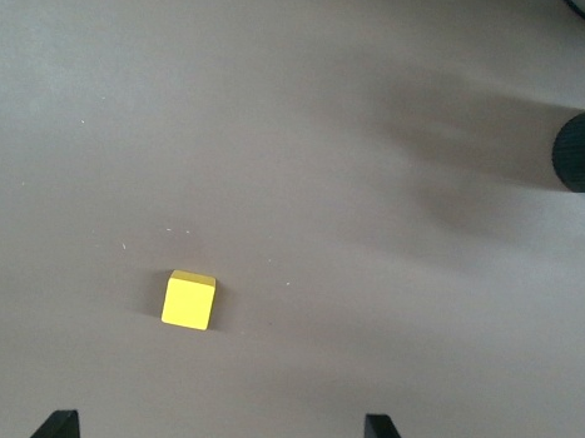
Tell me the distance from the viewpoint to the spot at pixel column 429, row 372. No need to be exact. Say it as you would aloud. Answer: sixty centimetres
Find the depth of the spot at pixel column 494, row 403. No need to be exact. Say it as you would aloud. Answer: sixty-one centimetres
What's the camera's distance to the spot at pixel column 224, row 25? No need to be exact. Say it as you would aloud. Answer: fifty-three centimetres
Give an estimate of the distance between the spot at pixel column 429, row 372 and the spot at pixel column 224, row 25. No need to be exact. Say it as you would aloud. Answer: forty-seven centimetres
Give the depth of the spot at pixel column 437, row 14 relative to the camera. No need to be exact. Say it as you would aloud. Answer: fifty-six centimetres
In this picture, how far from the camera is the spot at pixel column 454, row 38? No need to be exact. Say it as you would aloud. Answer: fifty-six centimetres
